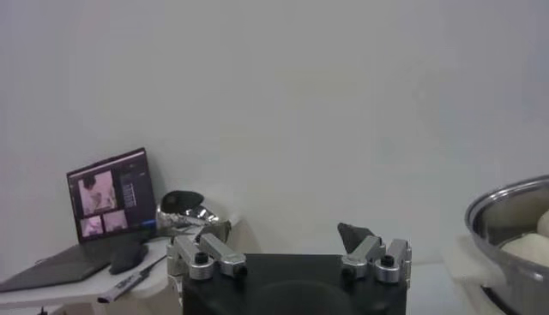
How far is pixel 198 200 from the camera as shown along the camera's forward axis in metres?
0.746

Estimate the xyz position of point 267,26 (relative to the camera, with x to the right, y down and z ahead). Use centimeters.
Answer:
(-2.2, -33.4, 70.7)

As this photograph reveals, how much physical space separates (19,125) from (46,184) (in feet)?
0.823

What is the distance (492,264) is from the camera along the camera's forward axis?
0.280m

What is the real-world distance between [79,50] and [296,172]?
826mm

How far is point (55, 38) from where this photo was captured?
3.105 feet

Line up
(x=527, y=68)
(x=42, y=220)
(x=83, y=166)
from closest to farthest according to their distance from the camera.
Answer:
(x=527, y=68) → (x=83, y=166) → (x=42, y=220)

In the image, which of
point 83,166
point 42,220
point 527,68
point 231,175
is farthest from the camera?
point 42,220

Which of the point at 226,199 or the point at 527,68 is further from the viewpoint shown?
the point at 226,199

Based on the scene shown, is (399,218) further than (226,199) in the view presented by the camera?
No

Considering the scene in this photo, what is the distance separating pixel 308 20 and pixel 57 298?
2.668 ft

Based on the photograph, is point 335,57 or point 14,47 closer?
point 335,57

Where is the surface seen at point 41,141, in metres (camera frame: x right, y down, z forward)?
(-0.870, -0.063, 1.035)

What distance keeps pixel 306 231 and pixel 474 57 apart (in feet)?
1.777

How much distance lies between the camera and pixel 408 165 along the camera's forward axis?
640 mm

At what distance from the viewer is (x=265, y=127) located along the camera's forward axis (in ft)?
2.436

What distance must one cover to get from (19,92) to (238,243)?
1006 millimetres

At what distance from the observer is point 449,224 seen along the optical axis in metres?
0.629

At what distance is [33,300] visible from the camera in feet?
1.994

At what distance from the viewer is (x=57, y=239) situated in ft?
3.538

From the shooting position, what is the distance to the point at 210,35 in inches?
29.98

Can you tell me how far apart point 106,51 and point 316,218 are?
82.2 cm

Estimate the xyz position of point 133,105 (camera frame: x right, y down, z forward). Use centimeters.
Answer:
(-44.5, -16.6, 87.5)
